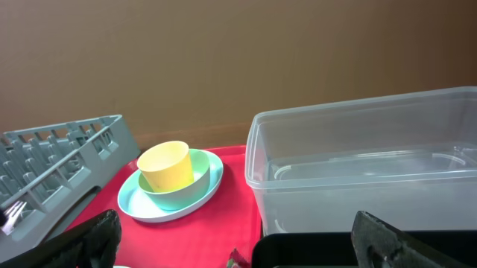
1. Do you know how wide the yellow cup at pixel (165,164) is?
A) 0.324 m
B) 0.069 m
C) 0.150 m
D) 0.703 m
B) 0.069 m
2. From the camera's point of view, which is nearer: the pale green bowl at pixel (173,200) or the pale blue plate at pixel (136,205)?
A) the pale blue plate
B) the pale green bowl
B) the pale green bowl
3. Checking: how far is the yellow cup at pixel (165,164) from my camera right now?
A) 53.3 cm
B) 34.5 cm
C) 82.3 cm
B) 34.5 cm
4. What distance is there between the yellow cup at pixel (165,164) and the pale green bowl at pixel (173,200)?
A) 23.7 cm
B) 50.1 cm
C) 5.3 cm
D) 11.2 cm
C) 5.3 cm
